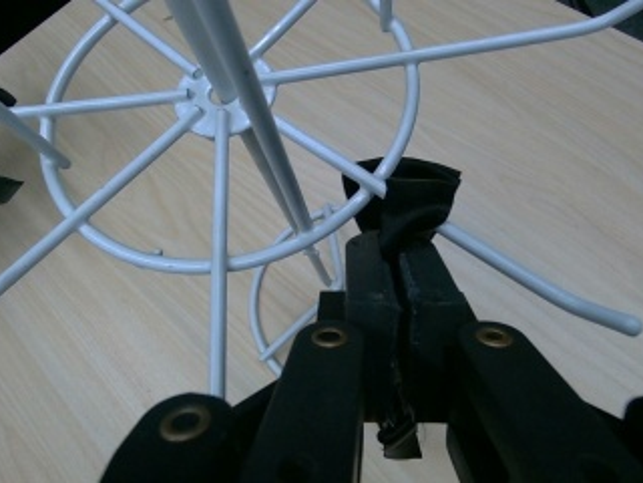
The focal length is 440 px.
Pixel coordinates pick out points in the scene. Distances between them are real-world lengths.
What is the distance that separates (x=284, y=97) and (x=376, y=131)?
0.088 m

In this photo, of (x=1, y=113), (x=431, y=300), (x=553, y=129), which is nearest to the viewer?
(x=431, y=300)

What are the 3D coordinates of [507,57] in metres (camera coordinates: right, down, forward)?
(0.154, -0.152, 0.350)

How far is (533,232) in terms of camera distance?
295 millimetres

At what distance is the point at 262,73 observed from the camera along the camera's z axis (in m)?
0.114

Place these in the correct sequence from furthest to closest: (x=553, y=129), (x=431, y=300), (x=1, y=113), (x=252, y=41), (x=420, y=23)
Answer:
(x=252, y=41) → (x=420, y=23) → (x=553, y=129) → (x=1, y=113) → (x=431, y=300)

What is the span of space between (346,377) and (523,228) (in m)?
0.274

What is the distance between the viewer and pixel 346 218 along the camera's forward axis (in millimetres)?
80

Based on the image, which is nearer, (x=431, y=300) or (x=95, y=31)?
(x=431, y=300)

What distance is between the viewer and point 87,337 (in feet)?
1.064

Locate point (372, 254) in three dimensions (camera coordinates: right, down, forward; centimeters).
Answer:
(1.2, 0.3, 9.9)

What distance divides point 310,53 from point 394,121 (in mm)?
106

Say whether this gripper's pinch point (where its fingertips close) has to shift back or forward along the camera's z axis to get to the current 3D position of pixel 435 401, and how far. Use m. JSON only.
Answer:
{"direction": "back", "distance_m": 0.031}

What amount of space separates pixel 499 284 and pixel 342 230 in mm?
115

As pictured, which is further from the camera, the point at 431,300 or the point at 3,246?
the point at 3,246

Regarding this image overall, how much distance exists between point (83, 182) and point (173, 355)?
17.6cm

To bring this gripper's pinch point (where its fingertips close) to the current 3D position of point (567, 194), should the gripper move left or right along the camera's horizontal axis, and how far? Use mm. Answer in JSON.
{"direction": "right", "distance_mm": 160}

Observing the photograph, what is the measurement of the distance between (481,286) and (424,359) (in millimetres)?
228

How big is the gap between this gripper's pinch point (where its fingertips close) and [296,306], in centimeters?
20.0

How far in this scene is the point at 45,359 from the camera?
0.324 m

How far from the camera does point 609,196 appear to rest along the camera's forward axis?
29.5 cm

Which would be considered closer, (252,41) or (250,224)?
(250,224)

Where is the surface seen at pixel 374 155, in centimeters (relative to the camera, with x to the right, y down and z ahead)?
(4.2, -6.6, 33.8)

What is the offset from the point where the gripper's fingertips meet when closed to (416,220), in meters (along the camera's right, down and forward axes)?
(0.005, -0.011, -0.018)

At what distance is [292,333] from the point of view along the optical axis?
28.4cm

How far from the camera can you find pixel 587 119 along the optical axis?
318 mm

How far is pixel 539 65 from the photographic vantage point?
34.2 cm
